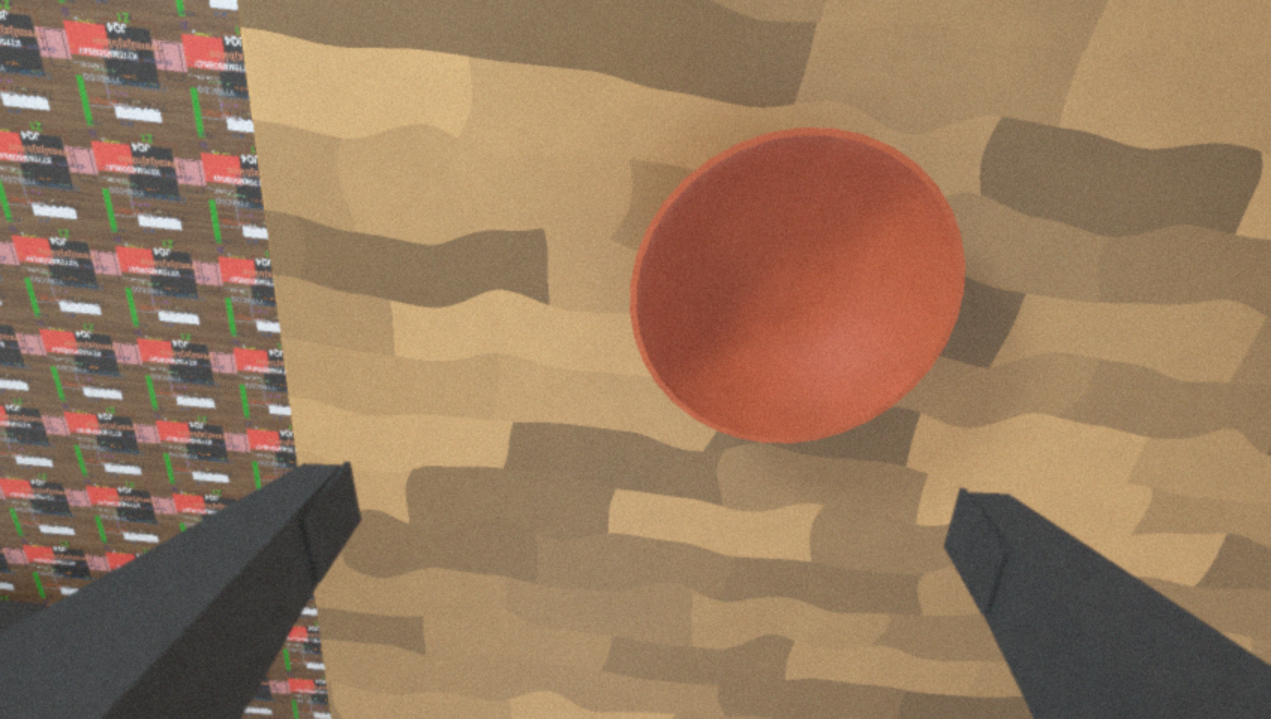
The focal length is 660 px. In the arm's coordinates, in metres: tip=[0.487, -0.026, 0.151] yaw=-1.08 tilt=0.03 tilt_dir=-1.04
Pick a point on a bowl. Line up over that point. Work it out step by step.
Bowl: pixel (796, 285)
Going straight down, the gripper lands at: (644, 199)
Error right in the image ≈ 0.079 m
Error up in the image ≈ -0.041 m
Image right, in the arm's axes = (cos(yaw), sin(yaw)) = (cos(-1.08), sin(-1.08)) = (0.471, -0.882)
Image up, in the arm's axes = (-sin(yaw), cos(yaw)) = (0.882, 0.471)
Move = error right × image right + error up × image up = 0.079 × (0.471, -0.882) + (-0.041) × (0.882, 0.471) = (0.001, -0.089) m
New position = tip + move = (0.487, -0.026) + (0.001, -0.089) = (0.488, -0.115) m
Distance to move = √(0.001² + (-0.089)²) = 0.089 m
Lined up to begin with (within 0.02 m)? 0.089 ≥ 0.02, so no
